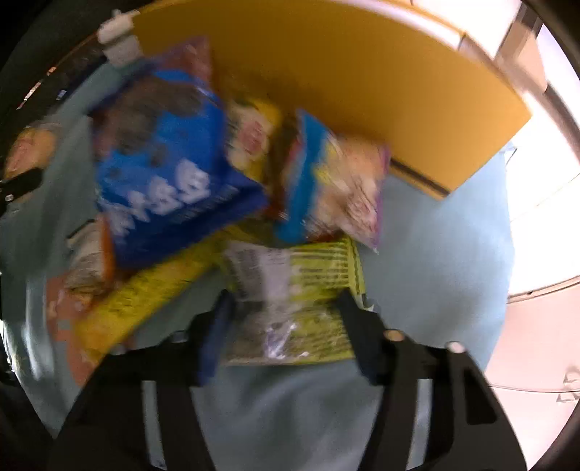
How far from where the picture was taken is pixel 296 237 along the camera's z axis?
121mm

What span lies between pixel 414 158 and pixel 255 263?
0.14 meters

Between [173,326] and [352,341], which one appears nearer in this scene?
[352,341]

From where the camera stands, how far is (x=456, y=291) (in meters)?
0.14

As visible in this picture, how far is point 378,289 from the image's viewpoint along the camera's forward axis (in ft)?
0.47

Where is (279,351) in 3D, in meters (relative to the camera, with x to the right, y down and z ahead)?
(-0.005, 0.061, 0.107)

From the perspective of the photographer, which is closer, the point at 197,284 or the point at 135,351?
the point at 135,351

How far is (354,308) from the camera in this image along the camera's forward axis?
0.10m

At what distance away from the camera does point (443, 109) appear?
9.4cm

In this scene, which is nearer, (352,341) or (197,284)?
(352,341)

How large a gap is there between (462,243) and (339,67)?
17.4 cm

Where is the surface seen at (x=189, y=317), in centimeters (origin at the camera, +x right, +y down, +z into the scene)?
(-6.7, 5.5, 13.5)

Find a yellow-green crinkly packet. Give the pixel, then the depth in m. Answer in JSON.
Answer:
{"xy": [297, 300], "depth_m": 0.116}

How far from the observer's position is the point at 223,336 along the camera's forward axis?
0.294ft

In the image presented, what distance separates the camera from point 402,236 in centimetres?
15.7

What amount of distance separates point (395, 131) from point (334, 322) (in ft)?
0.44

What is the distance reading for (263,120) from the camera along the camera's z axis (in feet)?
0.43

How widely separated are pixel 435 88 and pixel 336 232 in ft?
0.35
